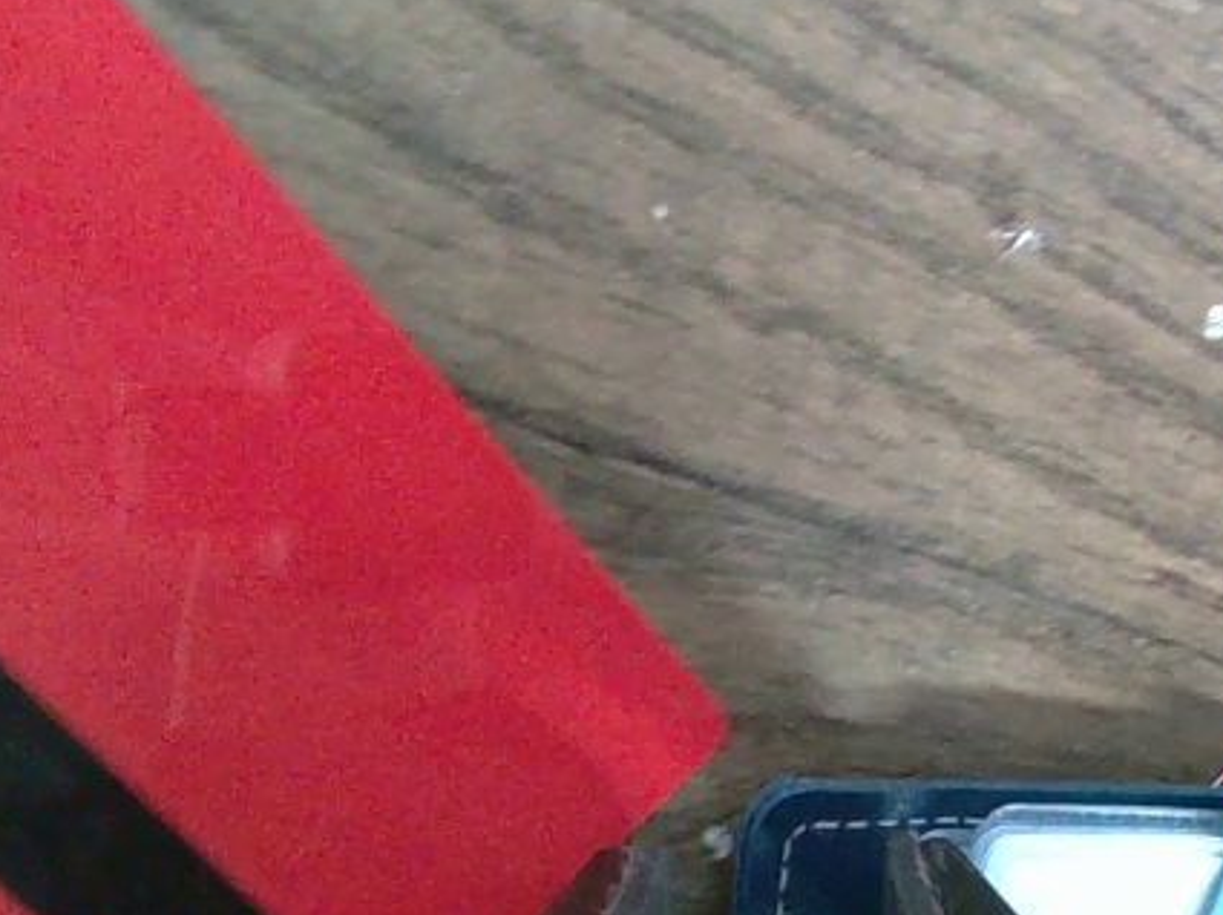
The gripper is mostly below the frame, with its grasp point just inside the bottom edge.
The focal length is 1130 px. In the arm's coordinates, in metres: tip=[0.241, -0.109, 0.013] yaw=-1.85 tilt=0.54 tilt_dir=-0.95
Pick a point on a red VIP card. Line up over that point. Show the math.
Red VIP card: pixel (251, 703)
Spot straight below the gripper: (757, 888)
Gap right in the picture ≈ -0.041 m
Gap up in the picture ≈ 0.019 m
Picture right, in the arm's axes = (cos(yaw), sin(yaw)) = (cos(-1.85), sin(-1.85)) = (-0.276, -0.961)
Picture up, in the arm's axes = (-sin(yaw), cos(yaw)) = (0.961, -0.276)
Move = gap right · picture right + gap up · picture up = -0.041 · (-0.276, -0.961) + 0.019 · (0.961, -0.276) = (0.030, 0.034) m
Goal = tip + move = (0.241, -0.109) + (0.030, 0.034) = (0.271, -0.075) m
Distance to move = √(0.030² + 0.034²) = 0.045 m
Already lined up (within 0.02 m)? 0.045 ≥ 0.02, so no
